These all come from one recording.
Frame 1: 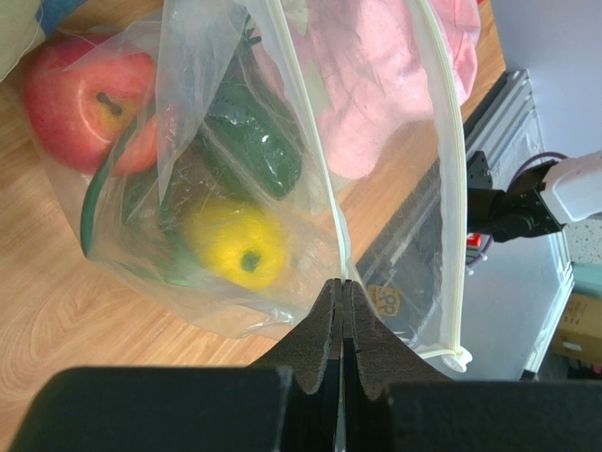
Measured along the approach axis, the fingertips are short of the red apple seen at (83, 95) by 110mm.
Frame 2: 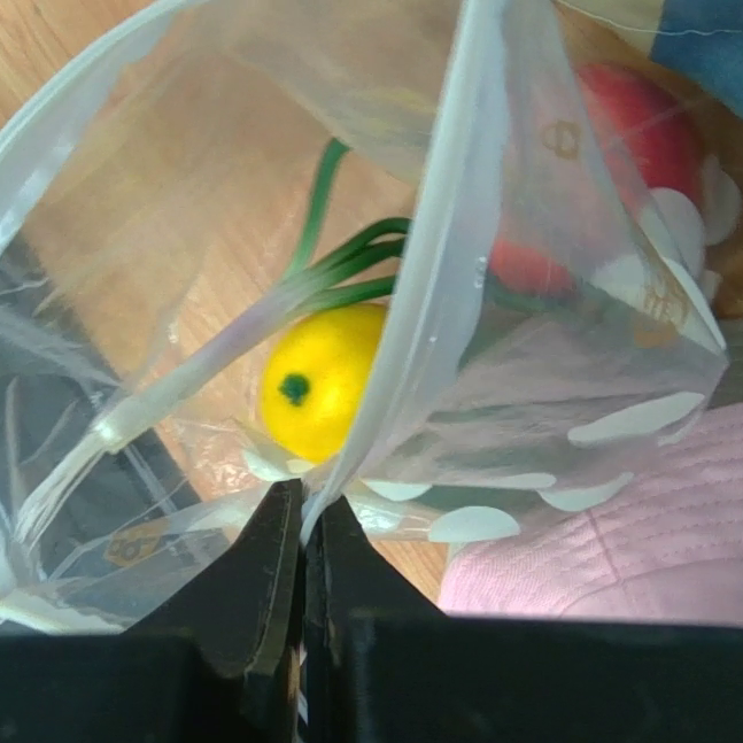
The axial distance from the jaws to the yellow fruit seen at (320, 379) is 113mm.
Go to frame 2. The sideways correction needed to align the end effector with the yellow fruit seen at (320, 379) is 7mm right.
